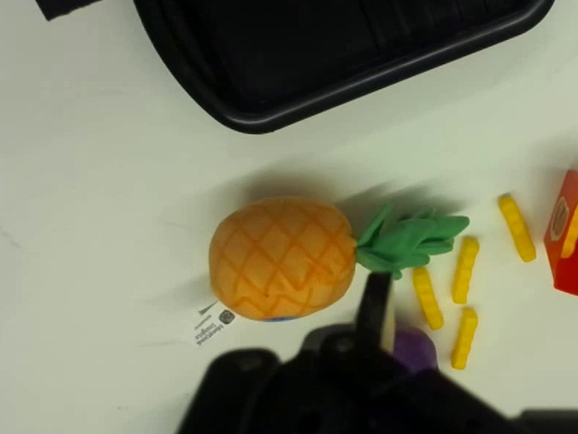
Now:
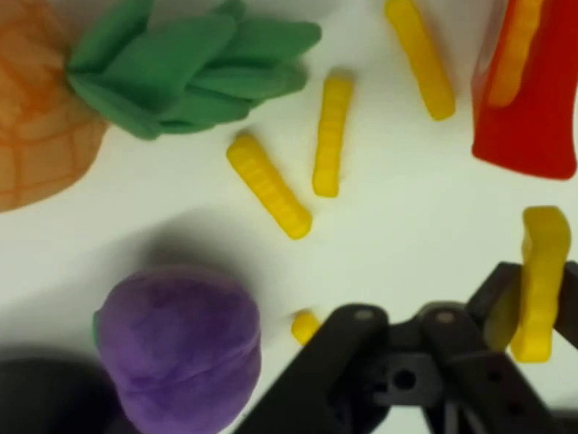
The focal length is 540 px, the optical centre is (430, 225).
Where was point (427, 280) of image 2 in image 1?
[513, 356]
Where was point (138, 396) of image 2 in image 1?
hidden
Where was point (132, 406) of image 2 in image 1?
hidden
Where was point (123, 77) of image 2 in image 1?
[382, 250]
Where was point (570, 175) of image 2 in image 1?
out of view
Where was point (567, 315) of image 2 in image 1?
moved
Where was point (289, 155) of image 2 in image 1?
[438, 281]
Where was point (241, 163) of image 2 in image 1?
[418, 284]
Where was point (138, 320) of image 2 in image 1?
hidden
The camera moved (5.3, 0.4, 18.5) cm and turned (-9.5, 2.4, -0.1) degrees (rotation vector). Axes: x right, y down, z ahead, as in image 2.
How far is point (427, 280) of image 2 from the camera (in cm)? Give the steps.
In image 1: (513, 356)
Lens distortion: small
With the camera's turn undone = (513, 356) rotated by (9.5, -2.4, 0.1) degrees = (488, 264)
Shift in x = 488 - 427 = 61 px
Pixels from centre = 488 - 430 = 58 px
Depth = (focal length · move right - pixels from centre · move ahead) / shift = (540 · 5.3 - 58 · 18.5) / 61 = (2862 - 1073) / 61 = 1789 / 61 = 29.3 cm
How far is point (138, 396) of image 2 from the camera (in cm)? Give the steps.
In image 1: hidden, so can't triangulate
Depth by eye ≈ 22.8 cm
